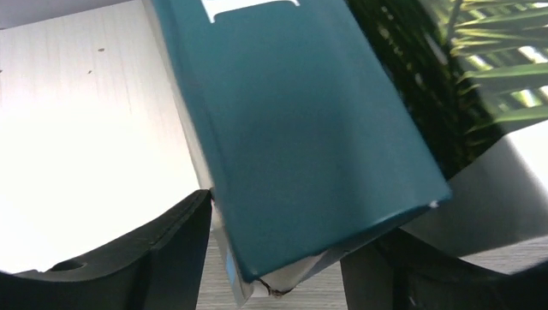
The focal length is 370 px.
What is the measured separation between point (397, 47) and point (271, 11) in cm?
3.3

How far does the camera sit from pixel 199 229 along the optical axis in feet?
0.426

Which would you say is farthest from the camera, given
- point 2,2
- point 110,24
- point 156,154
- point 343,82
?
point 2,2

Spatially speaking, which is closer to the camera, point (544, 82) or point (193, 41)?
point (544, 82)

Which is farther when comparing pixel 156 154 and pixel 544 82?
pixel 156 154

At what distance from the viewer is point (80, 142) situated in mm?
253

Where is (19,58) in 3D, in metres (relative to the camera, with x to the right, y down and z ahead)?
(-0.192, -0.073, 0.279)

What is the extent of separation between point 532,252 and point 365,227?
0.289 metres

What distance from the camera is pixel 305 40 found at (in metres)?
0.089

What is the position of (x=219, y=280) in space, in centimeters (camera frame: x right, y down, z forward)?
(-4.1, 9.4, 27.9)

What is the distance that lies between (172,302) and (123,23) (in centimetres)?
25.7

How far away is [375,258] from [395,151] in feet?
0.095

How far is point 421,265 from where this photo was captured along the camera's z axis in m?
0.075

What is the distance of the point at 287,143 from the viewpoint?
8.0 cm

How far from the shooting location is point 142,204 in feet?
0.775

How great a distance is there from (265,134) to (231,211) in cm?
1.8

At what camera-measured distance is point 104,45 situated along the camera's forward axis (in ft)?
0.929

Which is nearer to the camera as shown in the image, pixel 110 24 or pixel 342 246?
pixel 342 246

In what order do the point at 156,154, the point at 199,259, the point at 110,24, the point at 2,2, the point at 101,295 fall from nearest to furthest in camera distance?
the point at 101,295 < the point at 199,259 < the point at 156,154 < the point at 110,24 < the point at 2,2

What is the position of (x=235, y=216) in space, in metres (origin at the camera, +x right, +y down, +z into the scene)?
(-0.008, 0.012, 0.076)

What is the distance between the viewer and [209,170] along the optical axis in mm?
81

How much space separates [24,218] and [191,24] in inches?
8.19

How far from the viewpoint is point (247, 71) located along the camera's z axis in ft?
0.284
